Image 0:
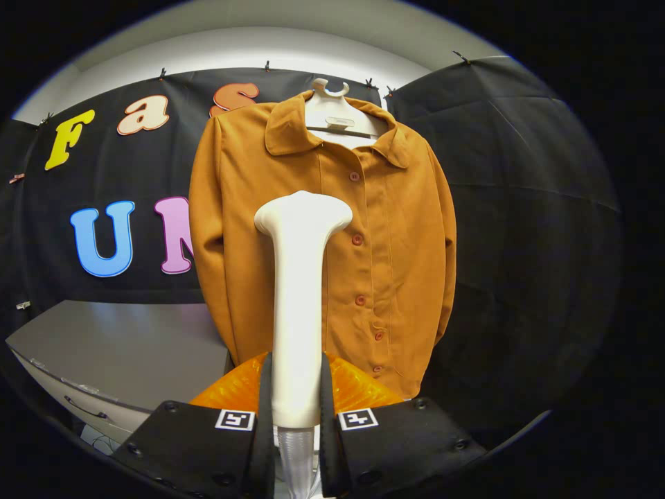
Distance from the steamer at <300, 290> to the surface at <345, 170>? 22.8 centimetres
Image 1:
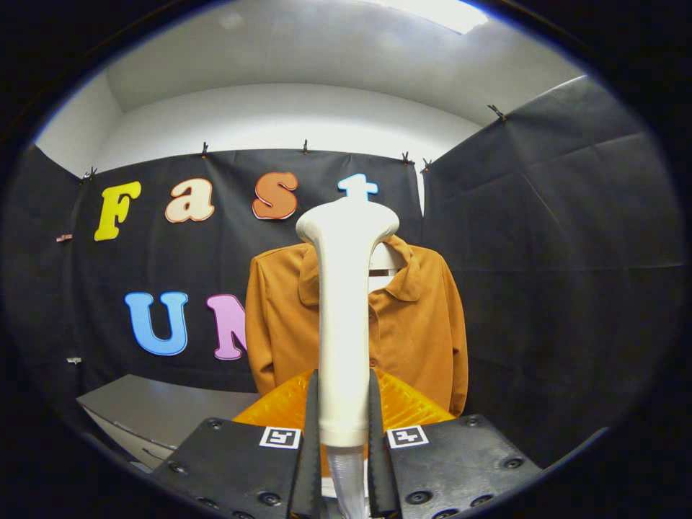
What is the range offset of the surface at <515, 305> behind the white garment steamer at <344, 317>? 50.5 centimetres
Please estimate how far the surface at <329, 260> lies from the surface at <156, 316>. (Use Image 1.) 95.6 centimetres
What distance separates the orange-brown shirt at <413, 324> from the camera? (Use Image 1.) 40.8 centimetres
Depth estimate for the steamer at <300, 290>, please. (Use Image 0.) 13.3 centimetres
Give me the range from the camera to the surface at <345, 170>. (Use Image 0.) 29.6 centimetres
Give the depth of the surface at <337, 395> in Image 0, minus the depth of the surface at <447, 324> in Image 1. -33.4 centimetres
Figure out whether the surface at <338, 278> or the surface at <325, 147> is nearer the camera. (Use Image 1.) The surface at <338, 278>
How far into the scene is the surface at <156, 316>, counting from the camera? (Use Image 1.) 69.1 centimetres
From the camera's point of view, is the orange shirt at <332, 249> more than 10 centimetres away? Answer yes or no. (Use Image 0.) Yes
